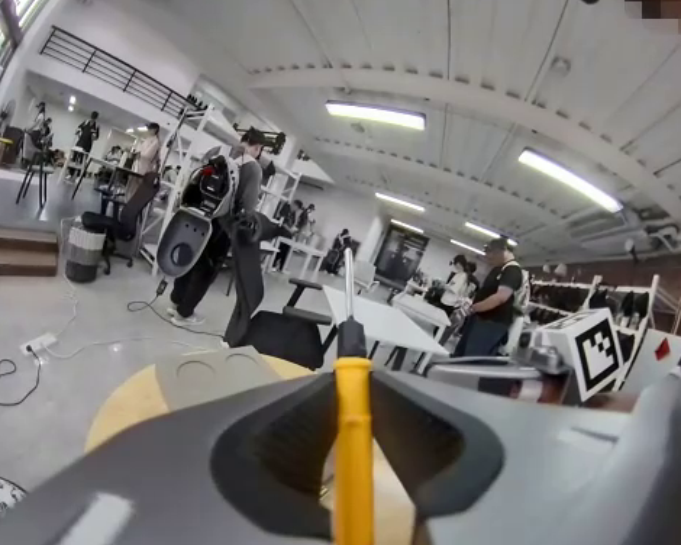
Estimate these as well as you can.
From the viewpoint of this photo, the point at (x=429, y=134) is 2.48 m away.
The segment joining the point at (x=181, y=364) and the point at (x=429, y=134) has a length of 3.29 m.
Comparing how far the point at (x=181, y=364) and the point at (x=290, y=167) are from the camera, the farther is the point at (x=290, y=167).
